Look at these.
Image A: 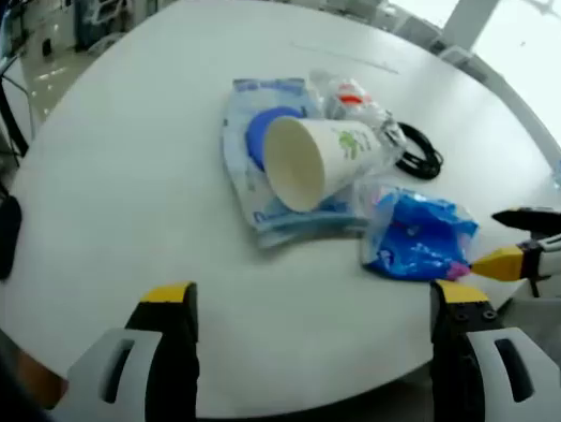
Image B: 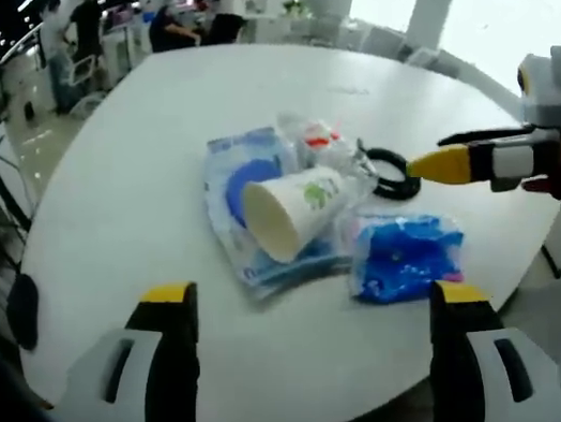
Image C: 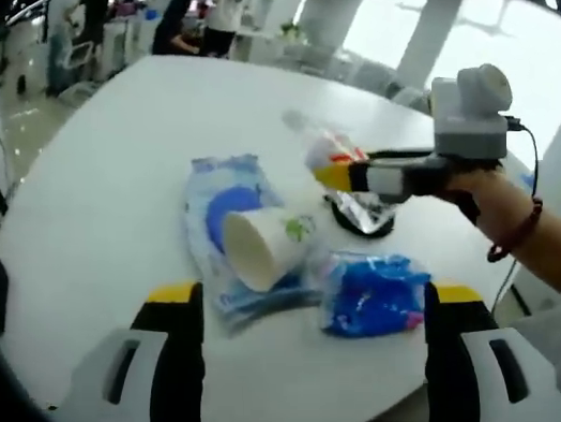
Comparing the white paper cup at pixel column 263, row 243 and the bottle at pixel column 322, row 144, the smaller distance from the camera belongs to the white paper cup.
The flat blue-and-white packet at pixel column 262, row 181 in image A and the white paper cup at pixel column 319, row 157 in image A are 7.6 cm apart.
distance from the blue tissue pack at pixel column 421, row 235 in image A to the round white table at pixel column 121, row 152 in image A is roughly 32.3 cm
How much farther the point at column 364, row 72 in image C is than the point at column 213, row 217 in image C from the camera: 178.2 cm.
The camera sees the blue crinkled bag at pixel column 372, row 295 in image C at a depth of 22.3 cm.
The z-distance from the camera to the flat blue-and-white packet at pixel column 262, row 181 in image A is 20.1 cm.
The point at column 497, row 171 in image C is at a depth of 11.7 cm.
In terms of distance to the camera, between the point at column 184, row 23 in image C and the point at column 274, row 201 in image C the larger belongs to the point at column 184, row 23 in image C.
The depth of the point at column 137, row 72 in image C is 54.5 cm.
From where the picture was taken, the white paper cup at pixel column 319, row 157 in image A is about 13.7 cm away.
